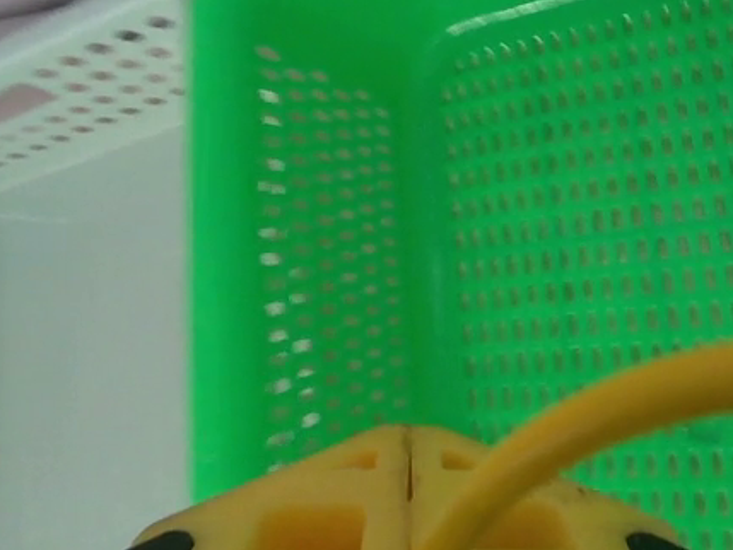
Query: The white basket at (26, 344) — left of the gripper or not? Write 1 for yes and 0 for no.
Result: 1
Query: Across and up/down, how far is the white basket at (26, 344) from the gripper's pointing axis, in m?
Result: It's 0.193 m to the left and 0.137 m down in the gripper's frame.
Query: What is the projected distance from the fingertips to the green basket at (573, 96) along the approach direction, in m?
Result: Around 0.171 m to go.
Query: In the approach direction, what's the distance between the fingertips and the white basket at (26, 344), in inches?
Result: Estimated 8.1 in.
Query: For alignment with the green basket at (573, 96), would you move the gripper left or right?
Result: Right.
